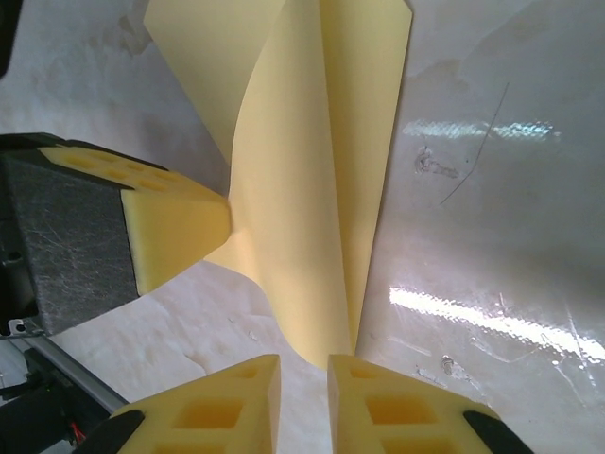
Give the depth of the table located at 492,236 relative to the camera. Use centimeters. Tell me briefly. 11.0 centimeters or so.
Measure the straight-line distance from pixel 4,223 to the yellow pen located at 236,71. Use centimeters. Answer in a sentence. This image doesn't seem to have a yellow pen in it.
